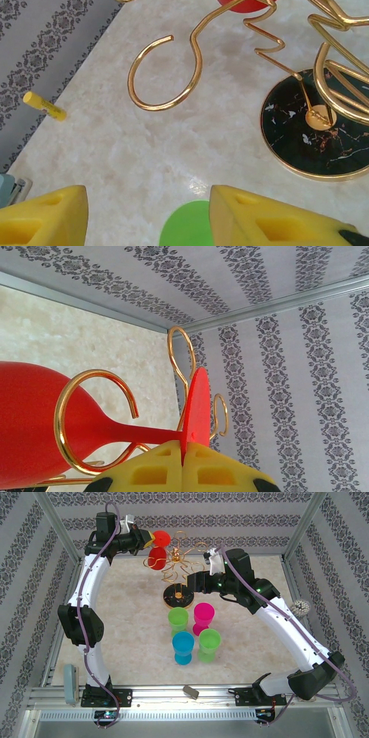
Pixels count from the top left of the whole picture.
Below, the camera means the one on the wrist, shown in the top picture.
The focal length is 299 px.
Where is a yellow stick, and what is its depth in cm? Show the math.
Pixel: (44, 106)
Endpoints: (24, 95), (66, 117)
Size in the image = sqrt((66 - 24)^2 + (117 - 95)^2) = 47 px
Real size: about 10.8 cm
Depth = focal length * real size / size in the image = 299 * 10.8 / 47 = 68.7 cm
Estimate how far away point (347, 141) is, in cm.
35.7
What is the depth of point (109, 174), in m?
0.543
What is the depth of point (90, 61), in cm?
73.7
